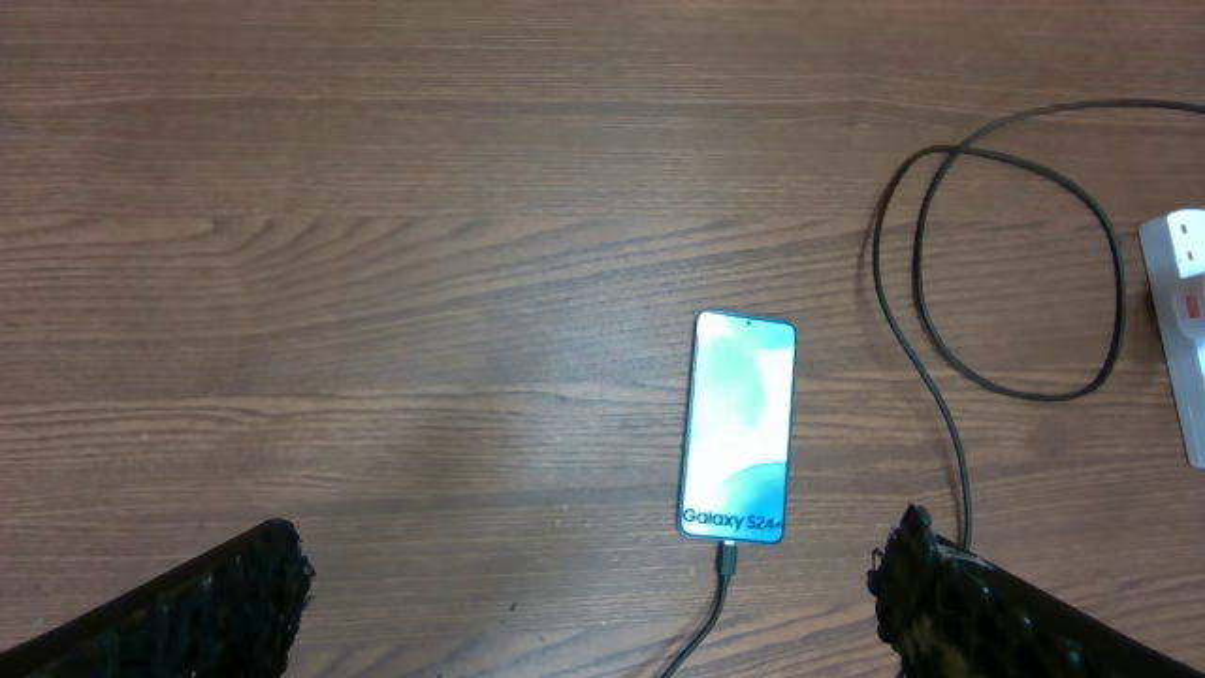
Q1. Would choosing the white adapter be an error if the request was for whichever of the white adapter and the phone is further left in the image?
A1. yes

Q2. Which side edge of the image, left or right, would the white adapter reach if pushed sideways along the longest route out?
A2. left

